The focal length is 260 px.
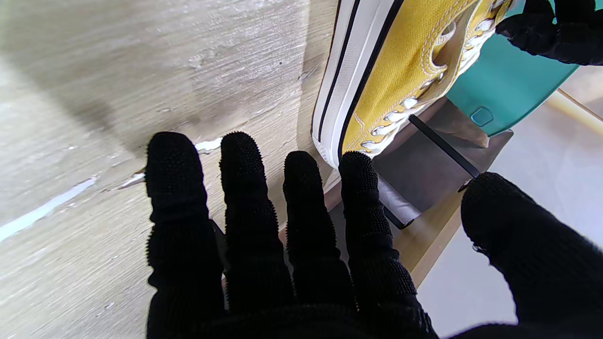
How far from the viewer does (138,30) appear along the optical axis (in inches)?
3.12

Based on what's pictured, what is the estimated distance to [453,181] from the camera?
58.7 cm

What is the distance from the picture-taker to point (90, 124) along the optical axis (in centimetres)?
8.9

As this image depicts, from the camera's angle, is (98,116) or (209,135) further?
(209,135)

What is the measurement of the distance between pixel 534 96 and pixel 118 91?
0.482 m

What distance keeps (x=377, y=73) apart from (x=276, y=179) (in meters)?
0.156

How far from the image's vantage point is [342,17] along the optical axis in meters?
0.142

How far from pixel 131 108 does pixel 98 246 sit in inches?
3.70

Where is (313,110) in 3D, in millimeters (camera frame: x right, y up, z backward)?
(4, 46, -212)

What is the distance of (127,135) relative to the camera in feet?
0.339

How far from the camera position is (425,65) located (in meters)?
0.133

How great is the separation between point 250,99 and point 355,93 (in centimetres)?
6.5

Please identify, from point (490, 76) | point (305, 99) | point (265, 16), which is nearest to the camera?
point (265, 16)

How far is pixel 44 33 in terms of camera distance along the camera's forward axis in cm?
6.4

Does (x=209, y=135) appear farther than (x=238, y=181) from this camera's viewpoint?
Yes

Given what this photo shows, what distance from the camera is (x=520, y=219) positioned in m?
0.062

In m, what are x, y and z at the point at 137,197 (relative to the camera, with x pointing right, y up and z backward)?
(-0.090, -0.016, -0.135)

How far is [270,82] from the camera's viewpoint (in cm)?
14.5

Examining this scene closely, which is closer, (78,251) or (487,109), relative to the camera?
(78,251)

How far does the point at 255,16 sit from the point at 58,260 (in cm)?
15.0

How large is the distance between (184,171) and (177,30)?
0.049m

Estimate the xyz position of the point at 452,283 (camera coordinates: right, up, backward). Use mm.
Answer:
(266, -213, -471)

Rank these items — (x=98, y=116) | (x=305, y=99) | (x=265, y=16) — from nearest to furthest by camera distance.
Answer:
(x=98, y=116)
(x=265, y=16)
(x=305, y=99)
